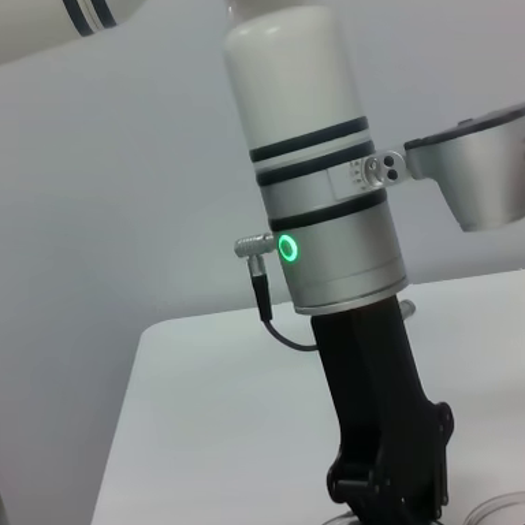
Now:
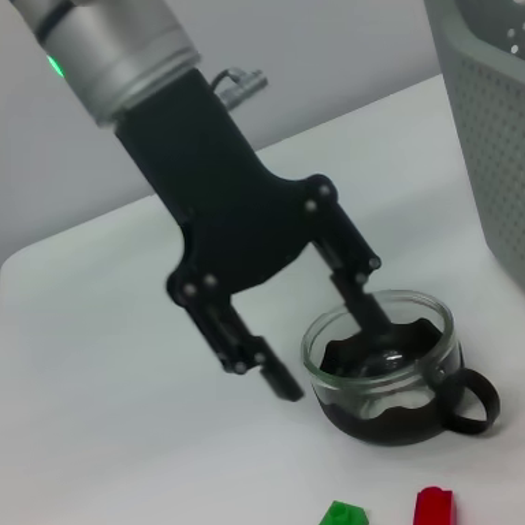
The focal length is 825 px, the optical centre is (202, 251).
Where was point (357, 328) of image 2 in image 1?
[522, 523]
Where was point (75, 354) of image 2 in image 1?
[204, 450]
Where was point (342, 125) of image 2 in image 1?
[516, 279]
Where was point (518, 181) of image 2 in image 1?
out of view
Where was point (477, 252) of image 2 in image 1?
out of view
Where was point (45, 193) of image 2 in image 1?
[200, 272]
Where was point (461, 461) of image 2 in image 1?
out of view
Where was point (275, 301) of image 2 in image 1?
hidden
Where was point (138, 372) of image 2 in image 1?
[267, 491]
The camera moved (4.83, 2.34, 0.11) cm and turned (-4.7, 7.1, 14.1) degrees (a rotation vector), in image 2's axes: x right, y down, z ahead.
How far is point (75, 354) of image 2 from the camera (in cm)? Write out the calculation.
Match in image 1: (204, 450)
Lens distortion: small
With the camera's turn undone = (204, 450) rotated by (4.7, -7.1, -14.1) degrees = (143, 387)
Disparity in x = 143 - 75 = 68 px
Pixels from centre = 143 - 202 = -59 px
Depth = (focal length * move right - pixels from centre * move ahead) / disparity = (825 * 4.83 - (-59) * 0.11) / 68 = (3984.75 - (-6.49)) / 68 = 3991.24 / 68 = 58.7 cm
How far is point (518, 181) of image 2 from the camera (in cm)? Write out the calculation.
Match in image 1: out of view, so can't triangulate
Depth by eye ≈ 39.4 cm
